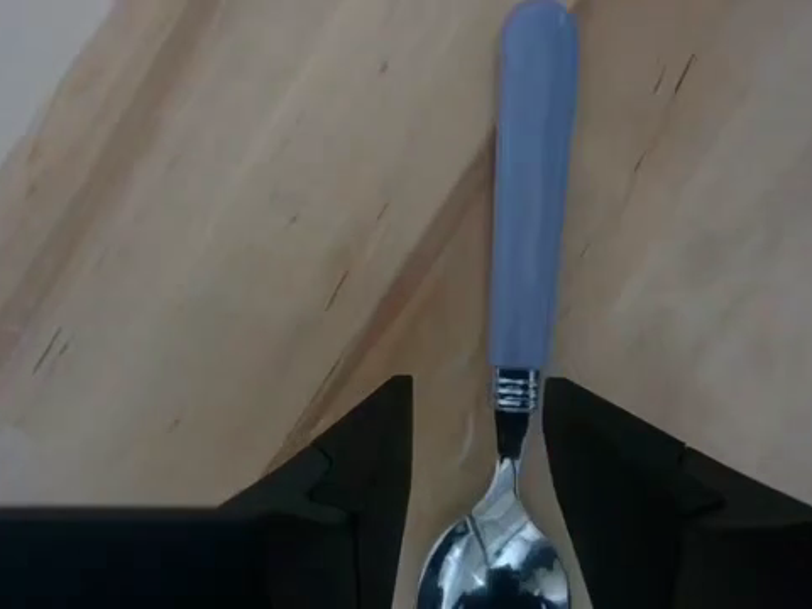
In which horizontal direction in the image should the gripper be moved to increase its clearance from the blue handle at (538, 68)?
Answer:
Left
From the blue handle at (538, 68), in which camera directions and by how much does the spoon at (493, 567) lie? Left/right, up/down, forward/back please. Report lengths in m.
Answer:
0.010 metres left / 0.110 metres down / 0.003 metres forward
